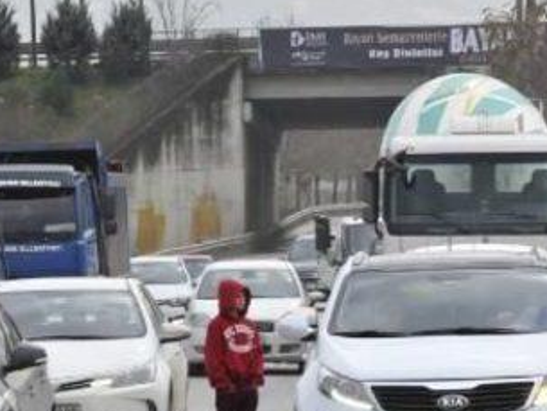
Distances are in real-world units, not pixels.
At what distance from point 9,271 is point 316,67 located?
47.8 m

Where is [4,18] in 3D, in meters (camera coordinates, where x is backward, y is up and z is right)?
(-78.35, 6.19, -8.93)

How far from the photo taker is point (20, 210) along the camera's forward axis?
1180 inches

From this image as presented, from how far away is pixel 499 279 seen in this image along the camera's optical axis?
50.3 feet

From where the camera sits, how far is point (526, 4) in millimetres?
56184

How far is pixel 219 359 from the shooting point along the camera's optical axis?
17.6 metres

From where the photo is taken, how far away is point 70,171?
30.4 meters

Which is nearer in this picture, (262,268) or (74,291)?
(74,291)

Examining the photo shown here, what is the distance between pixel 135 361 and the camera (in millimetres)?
19304

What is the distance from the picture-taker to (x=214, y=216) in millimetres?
76763

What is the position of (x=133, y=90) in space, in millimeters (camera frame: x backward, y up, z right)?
(-73039, 3553, -4332)

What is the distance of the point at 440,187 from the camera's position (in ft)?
87.7

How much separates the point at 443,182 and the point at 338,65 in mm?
50232

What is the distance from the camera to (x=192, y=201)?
75273 mm

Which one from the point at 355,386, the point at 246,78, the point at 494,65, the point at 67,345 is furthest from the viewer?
the point at 246,78

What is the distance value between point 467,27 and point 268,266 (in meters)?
44.4

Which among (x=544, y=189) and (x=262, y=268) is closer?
(x=544, y=189)

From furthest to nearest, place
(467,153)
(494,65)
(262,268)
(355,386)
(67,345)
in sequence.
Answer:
(494,65), (262,268), (467,153), (67,345), (355,386)

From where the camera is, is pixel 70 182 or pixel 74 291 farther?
pixel 70 182

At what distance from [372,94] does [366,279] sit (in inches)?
2440

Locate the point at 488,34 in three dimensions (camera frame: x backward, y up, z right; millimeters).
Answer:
(-61334, 4427, 5594)

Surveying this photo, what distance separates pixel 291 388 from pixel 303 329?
14329 mm

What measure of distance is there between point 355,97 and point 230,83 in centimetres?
427
